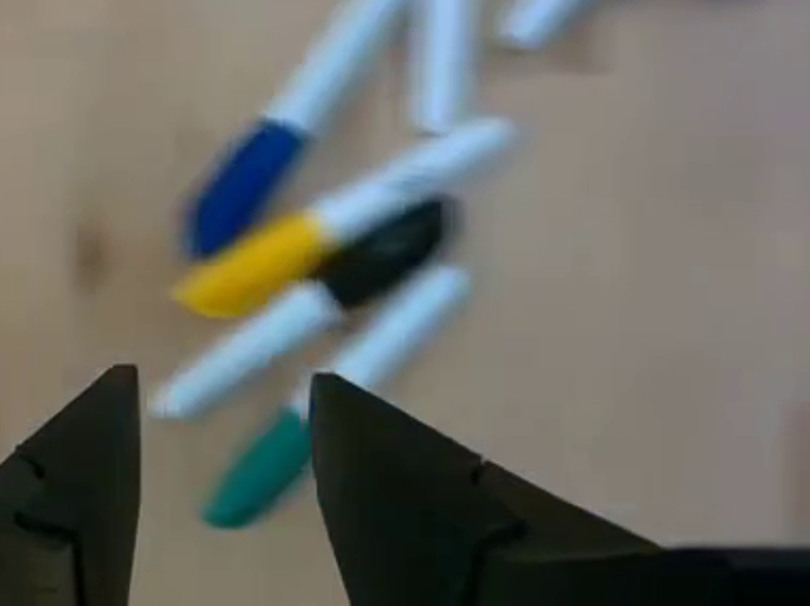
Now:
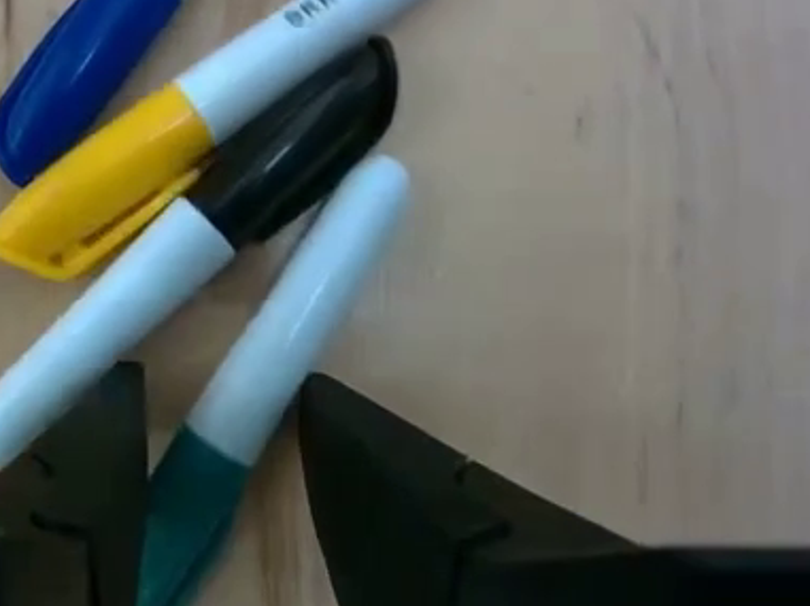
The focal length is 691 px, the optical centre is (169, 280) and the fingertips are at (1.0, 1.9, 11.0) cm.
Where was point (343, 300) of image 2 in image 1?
[413, 349]
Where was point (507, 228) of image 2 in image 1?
[532, 304]
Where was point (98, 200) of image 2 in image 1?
[256, 280]
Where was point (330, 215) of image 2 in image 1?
[411, 297]
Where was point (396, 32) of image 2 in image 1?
[462, 185]
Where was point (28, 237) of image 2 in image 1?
[204, 296]
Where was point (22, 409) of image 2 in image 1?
[200, 391]
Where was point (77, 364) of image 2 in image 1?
[238, 371]
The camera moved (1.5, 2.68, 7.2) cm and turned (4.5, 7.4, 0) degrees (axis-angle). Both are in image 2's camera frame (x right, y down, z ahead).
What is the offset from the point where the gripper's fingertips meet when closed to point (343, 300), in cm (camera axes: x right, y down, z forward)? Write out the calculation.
In image 1: (413, 349)
Lens distortion: small
Corrected for the turn = (413, 349) rotated by (-4.5, -7.4, 0) degrees = (318, 401)
Shift in y = 401 - 300 = 101 px
Pixels from centre = 401 - 280 = 121 px
Depth = (focal length * move down - pixels from centre * move ahead) / shift = (691 * 2.68 - 121 * 7.2) / 101 = (1851.88 - 871.2) / 101 = 980.68 / 101 = 9.7 cm
Right of the camera = (x - centre x) * depth / focal length = (343 - 169) * 9.7 / 691 = 2.4 cm
Down from the camera = (y - centre y) * depth / focal length = (300 - 280) * 9.7 / 691 = 0.3 cm
From the fingertips = (right, down, depth) - fingertips = (2.4, 0.3, 9.7) - (1.0, 1.9, 11.0) = (1.4, -1.6, -1.3) cm
Would the fingertips close on that exact spot? no
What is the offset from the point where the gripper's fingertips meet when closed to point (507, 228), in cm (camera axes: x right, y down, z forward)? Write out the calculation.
In image 1: (532, 304)
Lens distortion: small
Corrected for the turn = (532, 304) rotated by (-4.5, -7.4, 0) degrees = (426, 356)
Shift in y = 356 - 228 = 128 px
Pixels from centre = 356 - 280 = 76 px
Depth = (focal length * move down - pixels from centre * move ahead) / shift = (691 * 2.68 - 76 * 7.2) / 128 = (1851.88 - 547.2) / 128 = 1304.68 / 128 = 10.2 cm
Right of the camera = (x - centre x) * depth / focal length = (507 - 169) * 10.2 / 691 = 5.0 cm
Down from the camera = (y - centre y) * depth / focal length = (228 - 280) * 10.2 / 691 = -0.8 cm
From the fingertips = (right, down, depth) - fingertips = (5.0, -0.8, 10.2) - (1.0, 1.9, 11.0) = (4.0, -2.7, -0.8) cm
Would the fingertips close on that exact spot? no
